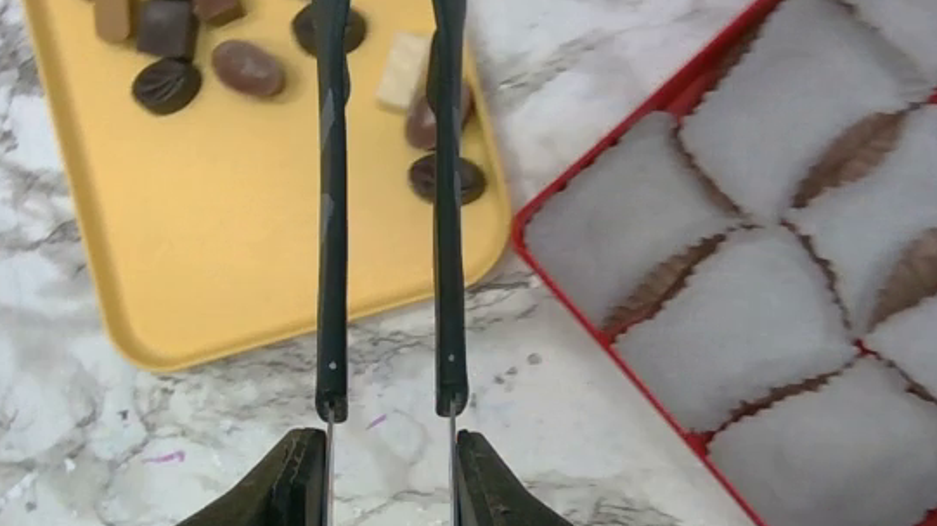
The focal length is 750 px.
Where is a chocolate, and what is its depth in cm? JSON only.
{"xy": [167, 83], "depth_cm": 37.7}
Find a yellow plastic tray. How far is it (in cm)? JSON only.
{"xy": [191, 180], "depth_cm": 39.2}
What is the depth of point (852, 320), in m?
0.309
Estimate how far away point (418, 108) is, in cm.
34.3
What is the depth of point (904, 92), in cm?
30.3
